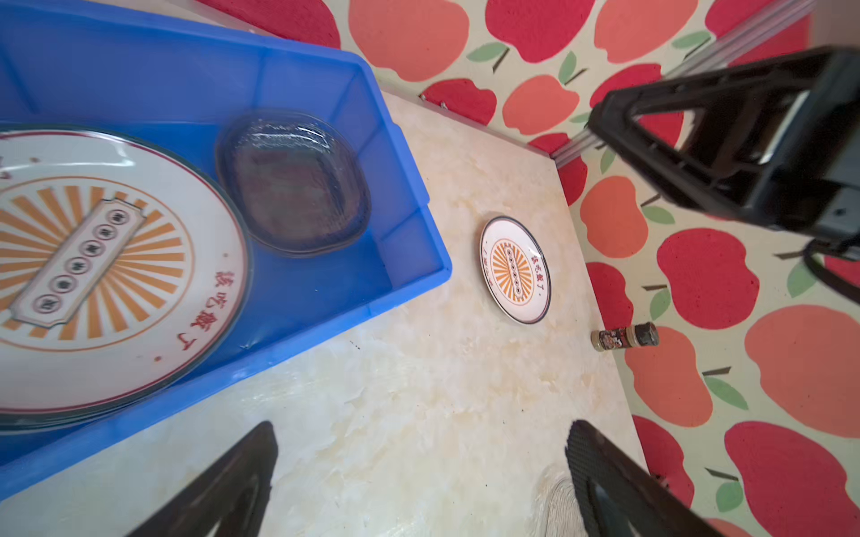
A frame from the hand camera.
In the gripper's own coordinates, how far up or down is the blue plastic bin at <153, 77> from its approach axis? 10.4 centimetres up.
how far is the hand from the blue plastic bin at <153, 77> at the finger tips Approximately 31.7 centimetres.
